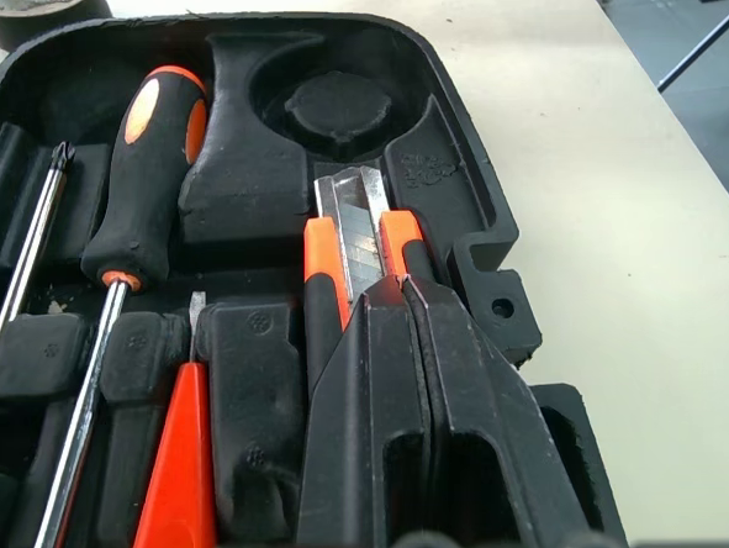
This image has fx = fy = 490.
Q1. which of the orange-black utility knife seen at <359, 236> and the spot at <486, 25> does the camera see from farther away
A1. The spot at <486, 25>, by depth.

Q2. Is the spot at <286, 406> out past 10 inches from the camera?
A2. no

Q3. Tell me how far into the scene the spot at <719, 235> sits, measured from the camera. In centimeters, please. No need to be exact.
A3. Depth: 16 centimeters.

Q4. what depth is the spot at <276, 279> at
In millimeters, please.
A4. 134 millimeters, roughly.

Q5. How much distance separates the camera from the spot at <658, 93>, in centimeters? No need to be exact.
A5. The depth is 20 centimeters.

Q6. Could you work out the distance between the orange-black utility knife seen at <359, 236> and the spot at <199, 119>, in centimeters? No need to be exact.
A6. Looks like 7 centimeters.

